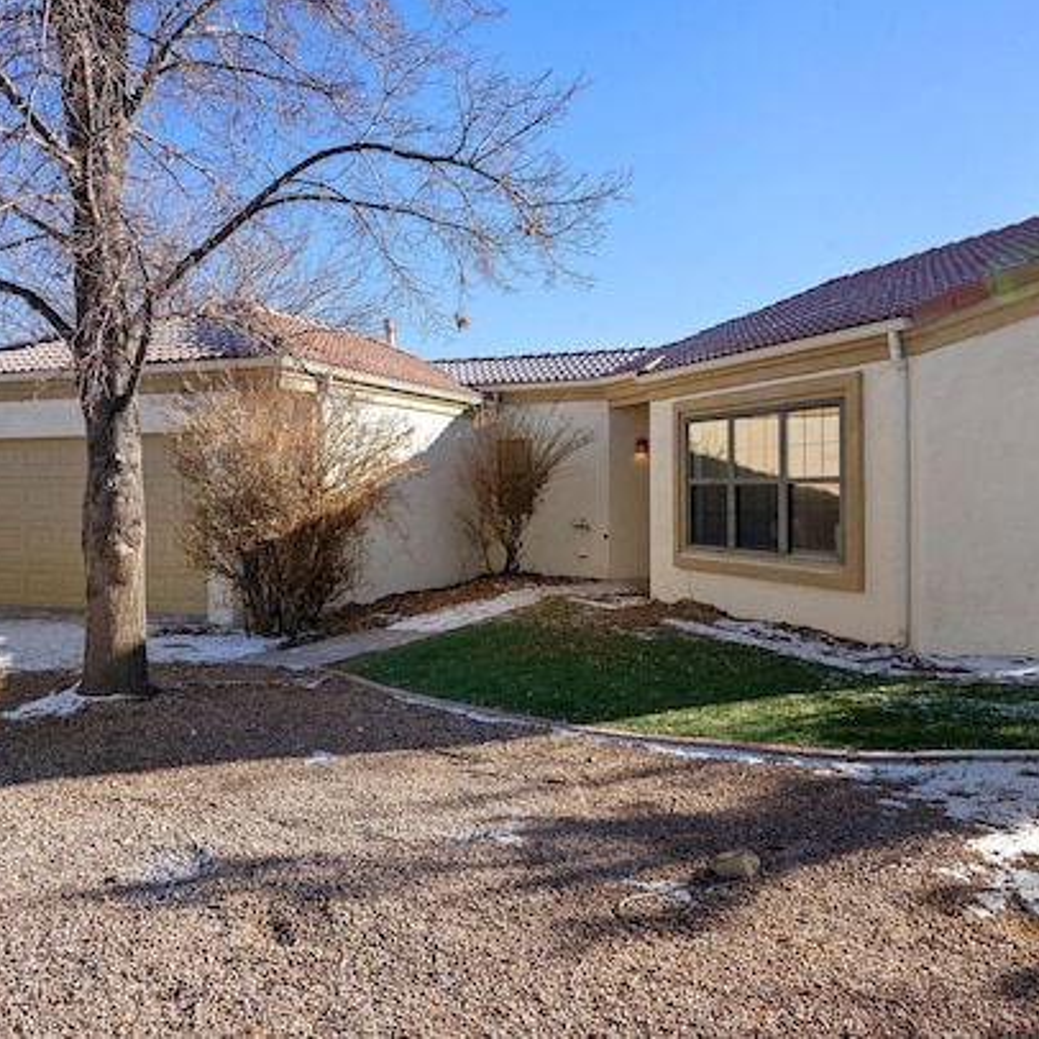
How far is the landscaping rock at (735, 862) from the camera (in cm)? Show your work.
Edges: (708, 866), (762, 864)
True size ~ 22.5 cm
Apparent size = sqrt((762 - 708)**2 + (866 - 864)**2) = 54 px
Focal length ~ 940 px
Distance from the camera = focal length * true size / apparent size = 940 * 22.5 / 54 = 391.7 cm
